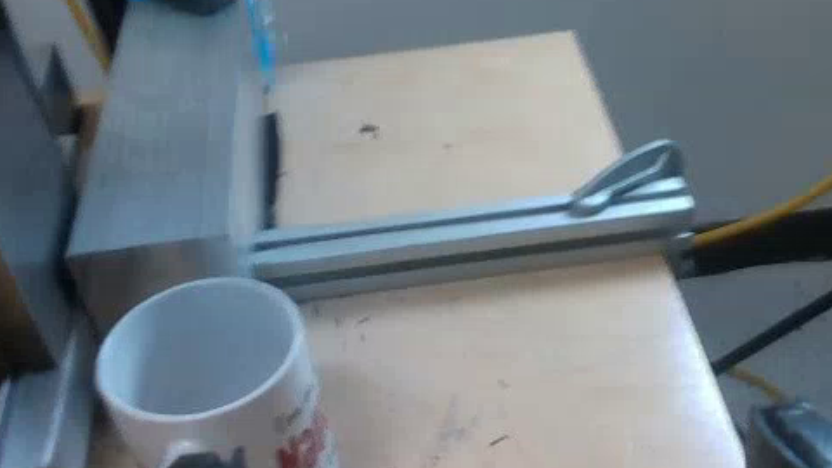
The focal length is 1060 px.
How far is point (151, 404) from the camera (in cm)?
44.9
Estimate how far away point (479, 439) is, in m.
0.497
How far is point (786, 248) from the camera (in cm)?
174.8
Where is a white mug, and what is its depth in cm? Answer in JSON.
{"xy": [203, 368], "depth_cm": 47.2}
